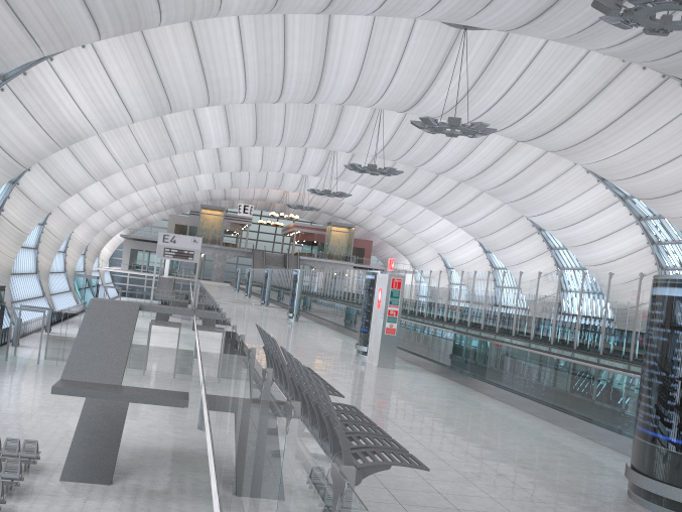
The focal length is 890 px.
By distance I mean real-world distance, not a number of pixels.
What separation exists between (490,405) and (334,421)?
26.1ft

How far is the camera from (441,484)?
23.2ft

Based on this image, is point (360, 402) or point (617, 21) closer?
point (360, 402)

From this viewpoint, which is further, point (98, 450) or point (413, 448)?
point (98, 450)

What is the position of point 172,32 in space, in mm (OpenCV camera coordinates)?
(-7809, -10341, 41460)

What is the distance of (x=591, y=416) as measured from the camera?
1102 cm

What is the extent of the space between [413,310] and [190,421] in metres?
15.1

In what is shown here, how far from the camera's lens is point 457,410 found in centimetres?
1198

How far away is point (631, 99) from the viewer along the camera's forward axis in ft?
150

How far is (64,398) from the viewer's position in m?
39.2

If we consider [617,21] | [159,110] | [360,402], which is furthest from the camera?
[159,110]

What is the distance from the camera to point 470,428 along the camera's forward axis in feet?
34.2

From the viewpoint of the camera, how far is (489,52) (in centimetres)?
4410

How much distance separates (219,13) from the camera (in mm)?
32033

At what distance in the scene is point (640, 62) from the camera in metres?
36.7

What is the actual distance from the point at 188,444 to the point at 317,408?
27530mm

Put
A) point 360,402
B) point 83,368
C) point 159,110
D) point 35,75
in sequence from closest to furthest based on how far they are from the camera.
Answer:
point 360,402, point 83,368, point 35,75, point 159,110

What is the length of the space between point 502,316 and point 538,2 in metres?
16.1

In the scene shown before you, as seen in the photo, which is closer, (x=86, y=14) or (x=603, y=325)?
(x=603, y=325)

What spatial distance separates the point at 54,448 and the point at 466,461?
2380cm

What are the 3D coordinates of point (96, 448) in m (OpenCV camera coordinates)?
(-7.46, 5.85, 26.93)

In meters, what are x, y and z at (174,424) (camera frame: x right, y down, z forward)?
(-6.79, 6.89, 36.20)

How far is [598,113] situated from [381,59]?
1192 cm
